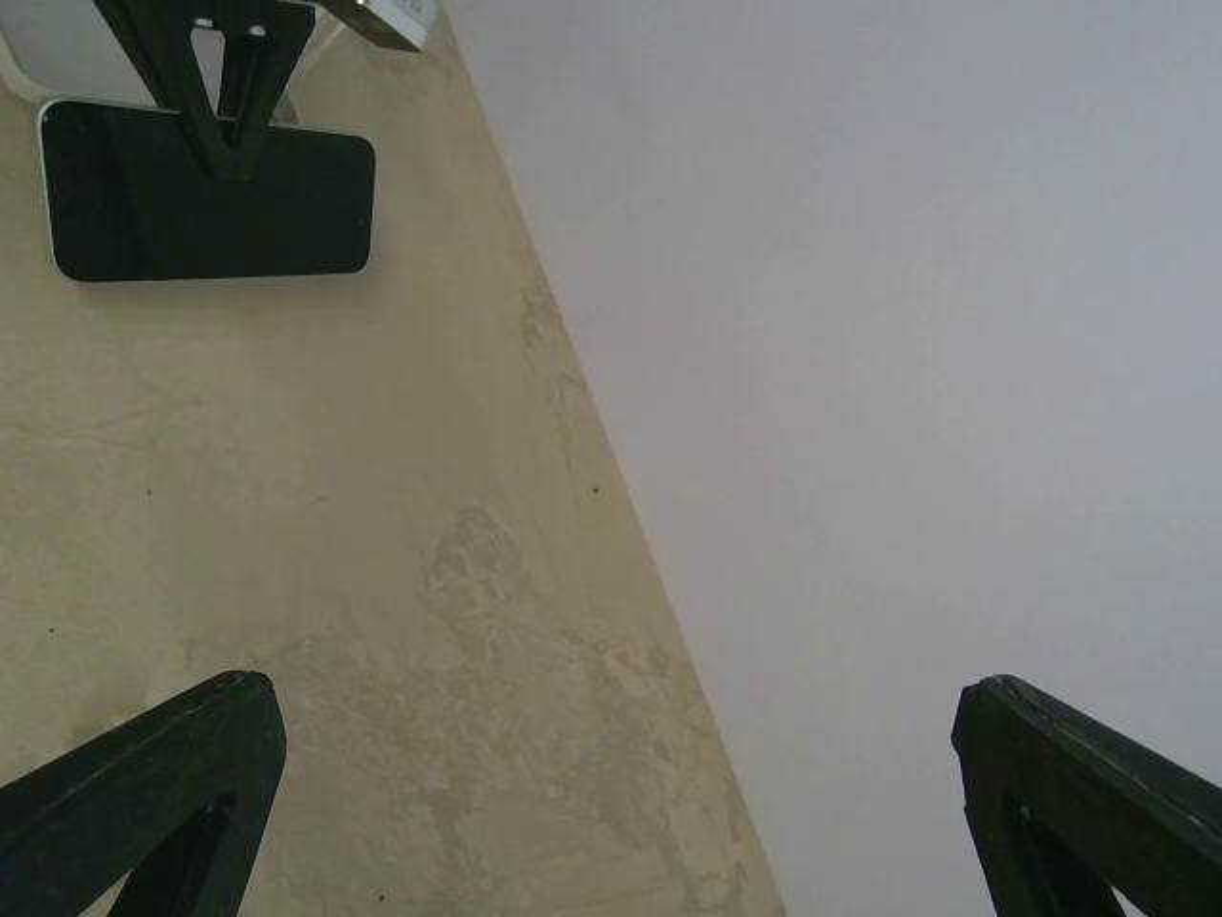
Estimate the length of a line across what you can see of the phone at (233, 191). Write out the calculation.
True span ≈ 14.1 cm
Opposite edges: (46, 191), (373, 191)
Span in pixels = 373 - 46 = 327 px
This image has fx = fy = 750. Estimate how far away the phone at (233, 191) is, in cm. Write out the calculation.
Depth = focal length × true span / span in pixels = 750 × 14.1 / 327 = 32.3 cm
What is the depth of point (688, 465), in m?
0.574
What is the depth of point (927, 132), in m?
0.447
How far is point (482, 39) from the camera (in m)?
0.619
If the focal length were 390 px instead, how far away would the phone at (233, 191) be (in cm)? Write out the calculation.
Depth = focal length × true span / span in pixels = 390 × 14.1 / 327 = 16.8 cm
